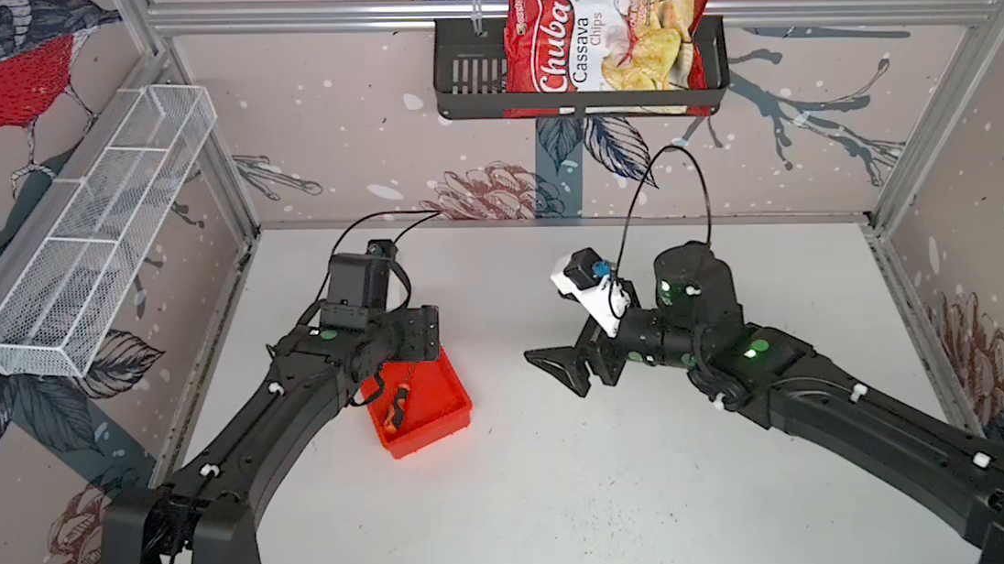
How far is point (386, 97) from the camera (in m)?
1.087
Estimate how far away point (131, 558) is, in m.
0.432
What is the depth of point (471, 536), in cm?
87.6
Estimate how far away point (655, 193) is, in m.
1.234
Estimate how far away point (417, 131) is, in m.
1.123
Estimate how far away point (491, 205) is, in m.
1.252
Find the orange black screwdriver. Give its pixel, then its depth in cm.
(394, 420), 95.4 cm
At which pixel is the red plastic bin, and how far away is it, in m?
(433, 413), 0.945 m
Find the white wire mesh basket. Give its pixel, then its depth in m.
(112, 215), 0.815 m
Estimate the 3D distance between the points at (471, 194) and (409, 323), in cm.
48.7
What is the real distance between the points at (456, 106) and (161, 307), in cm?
54.3
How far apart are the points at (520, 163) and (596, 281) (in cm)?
58.0
